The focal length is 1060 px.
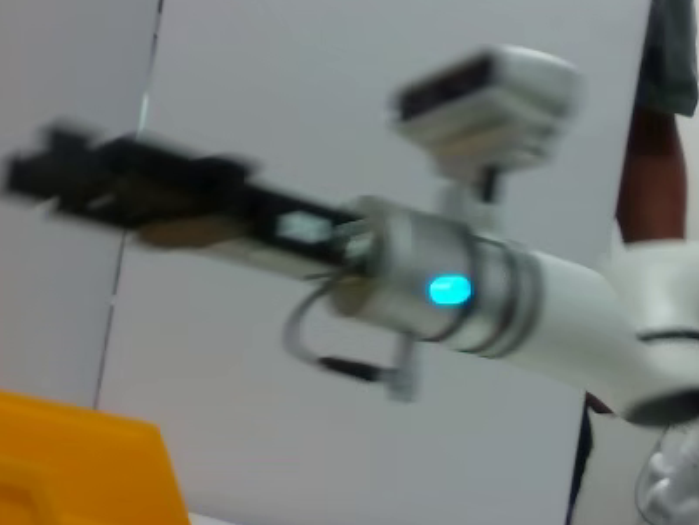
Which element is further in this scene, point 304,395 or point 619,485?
point 619,485

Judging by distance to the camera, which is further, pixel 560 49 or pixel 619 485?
pixel 619 485

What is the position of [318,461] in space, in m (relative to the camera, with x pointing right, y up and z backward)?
(-0.026, -0.164, -0.880)

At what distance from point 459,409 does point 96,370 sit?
310mm

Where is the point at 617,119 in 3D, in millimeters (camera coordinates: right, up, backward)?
(210, 113, -851)

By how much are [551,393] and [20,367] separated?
0.412 m

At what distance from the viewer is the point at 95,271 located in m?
0.874

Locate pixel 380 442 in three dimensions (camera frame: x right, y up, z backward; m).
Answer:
(0.025, -0.147, -0.872)

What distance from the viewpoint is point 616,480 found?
250.1 centimetres

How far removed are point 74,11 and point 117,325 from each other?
0.896ft

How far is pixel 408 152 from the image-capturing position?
870mm

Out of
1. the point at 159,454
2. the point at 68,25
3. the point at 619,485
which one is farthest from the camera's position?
the point at 619,485

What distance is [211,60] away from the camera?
35.25 inches

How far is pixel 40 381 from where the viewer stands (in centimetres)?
82.3

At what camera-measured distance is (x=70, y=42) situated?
2.560ft

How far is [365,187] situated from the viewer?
875 mm

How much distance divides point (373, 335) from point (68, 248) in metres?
0.256

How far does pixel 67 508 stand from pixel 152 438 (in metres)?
0.065

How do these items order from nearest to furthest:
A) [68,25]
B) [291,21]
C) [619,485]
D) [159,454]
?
[159,454]
[68,25]
[291,21]
[619,485]

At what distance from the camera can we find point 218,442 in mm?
894

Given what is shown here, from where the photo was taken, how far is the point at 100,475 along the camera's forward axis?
600 millimetres

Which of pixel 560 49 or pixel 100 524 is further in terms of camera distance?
pixel 560 49

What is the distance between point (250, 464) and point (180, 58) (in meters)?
0.350
